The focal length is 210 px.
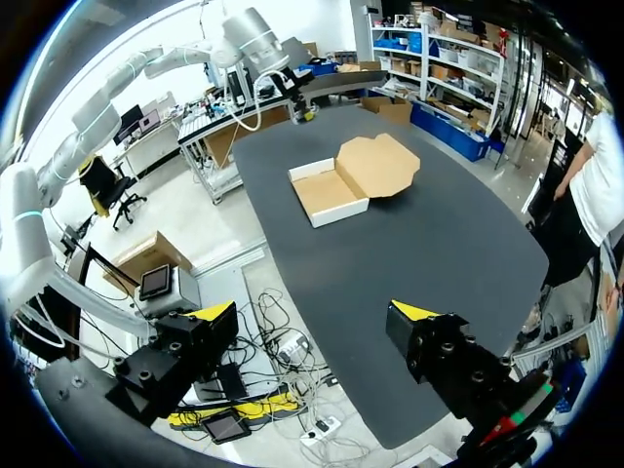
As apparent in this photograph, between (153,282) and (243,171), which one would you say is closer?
(243,171)

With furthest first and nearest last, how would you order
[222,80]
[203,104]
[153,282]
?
[203,104], [222,80], [153,282]

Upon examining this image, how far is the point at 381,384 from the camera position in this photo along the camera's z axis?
0.265 m

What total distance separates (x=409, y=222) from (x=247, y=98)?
4.716 feet

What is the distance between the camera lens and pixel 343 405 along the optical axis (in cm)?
75.6

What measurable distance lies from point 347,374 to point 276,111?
6.272ft

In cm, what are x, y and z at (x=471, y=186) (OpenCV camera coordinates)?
(51.0, -15.5, 50.8)

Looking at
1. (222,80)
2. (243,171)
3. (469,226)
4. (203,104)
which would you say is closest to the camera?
(469,226)

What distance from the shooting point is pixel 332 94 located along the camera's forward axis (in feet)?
8.552

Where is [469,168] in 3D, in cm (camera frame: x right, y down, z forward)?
(170.7, -72.7, 169.1)

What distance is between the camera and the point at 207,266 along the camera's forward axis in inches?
52.17

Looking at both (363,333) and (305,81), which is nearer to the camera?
(363,333)

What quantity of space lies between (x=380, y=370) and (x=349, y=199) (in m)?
0.404

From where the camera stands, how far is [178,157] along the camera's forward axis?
8.994ft

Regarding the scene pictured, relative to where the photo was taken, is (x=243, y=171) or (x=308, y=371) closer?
(x=243, y=171)

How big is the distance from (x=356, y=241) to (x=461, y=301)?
271mm

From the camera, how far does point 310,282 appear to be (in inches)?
15.81

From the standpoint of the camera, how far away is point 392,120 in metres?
1.953

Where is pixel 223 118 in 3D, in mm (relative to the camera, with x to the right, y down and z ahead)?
(-672, -864, 1248)

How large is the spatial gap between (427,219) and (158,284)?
128.4 centimetres

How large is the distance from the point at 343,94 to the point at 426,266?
126.50 inches

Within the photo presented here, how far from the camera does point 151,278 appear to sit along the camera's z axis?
3.031 ft

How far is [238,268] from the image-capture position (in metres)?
1.232
